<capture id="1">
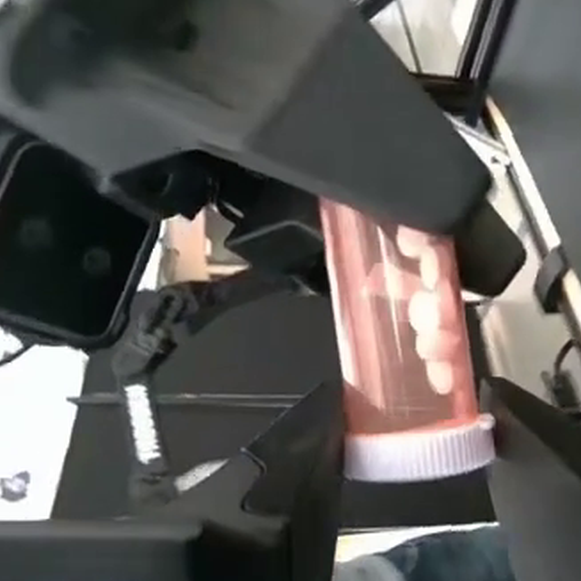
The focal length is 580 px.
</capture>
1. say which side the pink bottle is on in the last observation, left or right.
right
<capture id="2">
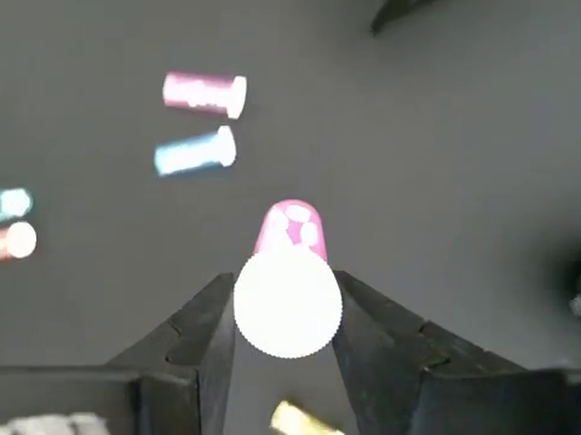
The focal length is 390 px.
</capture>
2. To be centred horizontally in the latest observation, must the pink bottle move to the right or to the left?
right
